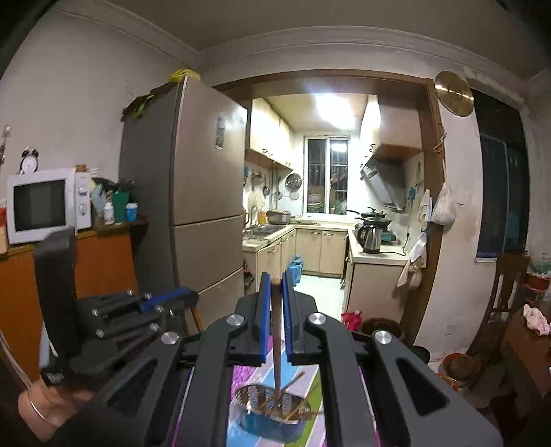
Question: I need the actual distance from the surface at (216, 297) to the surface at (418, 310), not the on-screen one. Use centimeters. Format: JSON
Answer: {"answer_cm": 142}

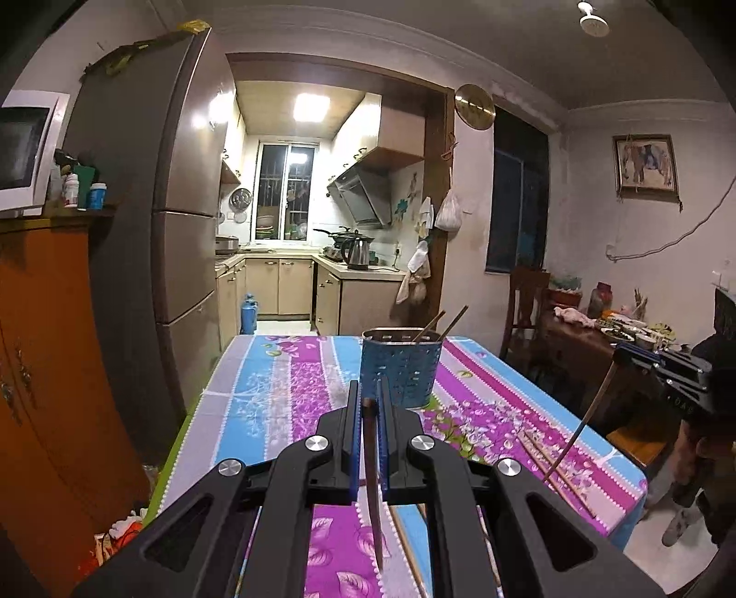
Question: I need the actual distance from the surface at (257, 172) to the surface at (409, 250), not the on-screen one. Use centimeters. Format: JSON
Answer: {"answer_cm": 242}

